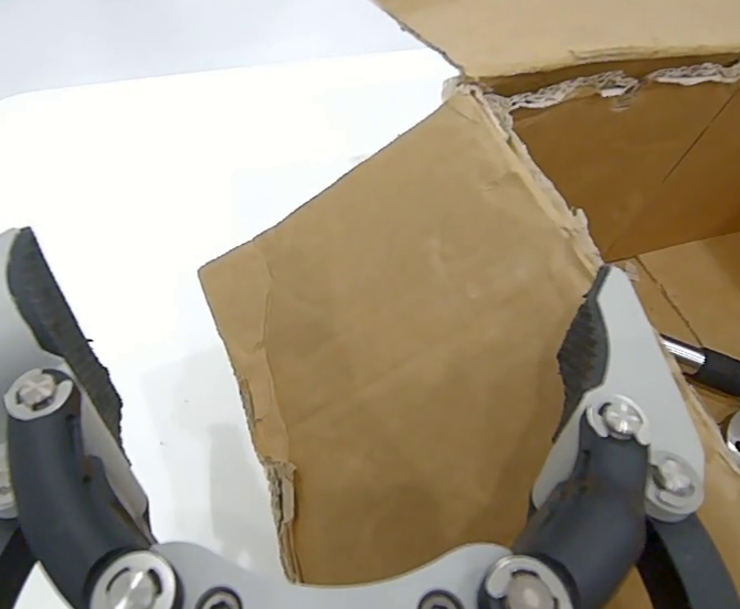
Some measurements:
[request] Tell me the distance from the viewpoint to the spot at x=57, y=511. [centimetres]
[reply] 6.9 cm
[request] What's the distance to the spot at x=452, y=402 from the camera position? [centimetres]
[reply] 13.0 cm
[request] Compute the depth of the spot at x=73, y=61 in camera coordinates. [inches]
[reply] 51.5 in
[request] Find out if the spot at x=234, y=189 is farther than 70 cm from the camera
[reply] no
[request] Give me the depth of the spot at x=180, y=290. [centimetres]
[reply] 29.4 cm
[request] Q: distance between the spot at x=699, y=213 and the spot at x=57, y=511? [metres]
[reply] 0.370 m
